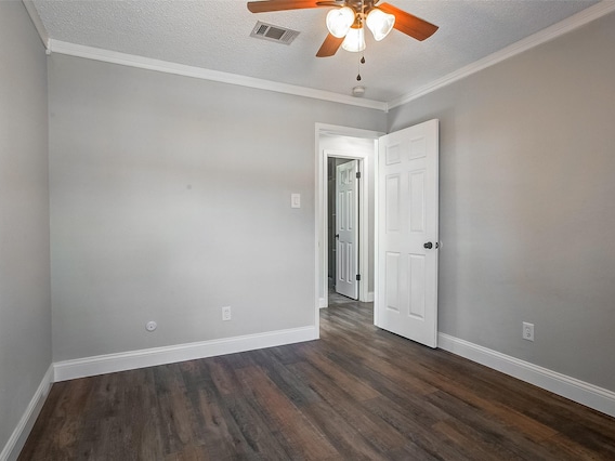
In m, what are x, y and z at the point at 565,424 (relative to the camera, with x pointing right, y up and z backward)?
(1.53, -1.15, -2.04)

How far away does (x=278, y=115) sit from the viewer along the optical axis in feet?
11.0

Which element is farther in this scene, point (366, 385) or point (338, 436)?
point (366, 385)

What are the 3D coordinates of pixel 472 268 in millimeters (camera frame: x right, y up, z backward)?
(1455, -340, -3028)

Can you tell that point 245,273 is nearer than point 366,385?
No

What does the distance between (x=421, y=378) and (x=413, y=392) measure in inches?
10.5

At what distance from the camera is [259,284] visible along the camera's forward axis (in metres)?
3.29

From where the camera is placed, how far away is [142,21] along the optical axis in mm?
2271

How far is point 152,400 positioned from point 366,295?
11.3 ft

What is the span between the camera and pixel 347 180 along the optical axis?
5433 mm

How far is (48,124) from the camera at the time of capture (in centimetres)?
251

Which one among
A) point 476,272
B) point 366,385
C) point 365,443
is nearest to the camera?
point 365,443

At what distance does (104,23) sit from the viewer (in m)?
2.30

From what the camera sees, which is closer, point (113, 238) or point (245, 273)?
point (113, 238)

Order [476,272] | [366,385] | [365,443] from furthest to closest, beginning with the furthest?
[476,272] → [366,385] → [365,443]

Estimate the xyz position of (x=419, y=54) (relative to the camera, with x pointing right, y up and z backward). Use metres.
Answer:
(0.90, 1.42, -2.77)

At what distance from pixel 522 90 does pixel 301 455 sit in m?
2.92

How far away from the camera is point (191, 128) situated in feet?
9.81

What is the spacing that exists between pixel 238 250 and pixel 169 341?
98 centimetres

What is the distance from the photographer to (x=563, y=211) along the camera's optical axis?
2.39m

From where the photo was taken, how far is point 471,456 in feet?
5.77

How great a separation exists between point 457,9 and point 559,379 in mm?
2569

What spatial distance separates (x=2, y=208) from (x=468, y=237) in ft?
10.7
